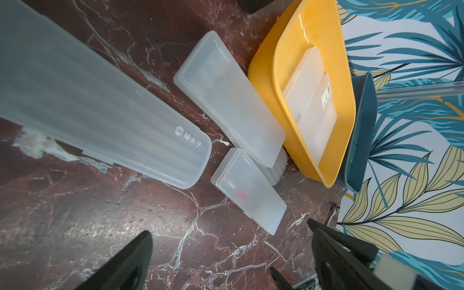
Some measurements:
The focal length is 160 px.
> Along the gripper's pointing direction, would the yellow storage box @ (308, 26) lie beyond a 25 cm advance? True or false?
true
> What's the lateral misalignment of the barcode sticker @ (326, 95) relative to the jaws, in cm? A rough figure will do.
right: 24 cm
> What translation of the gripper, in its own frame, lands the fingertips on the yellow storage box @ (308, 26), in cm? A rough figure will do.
right: 17 cm, up: 14 cm, forward: 36 cm
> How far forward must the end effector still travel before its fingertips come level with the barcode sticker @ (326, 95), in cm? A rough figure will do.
~36 cm
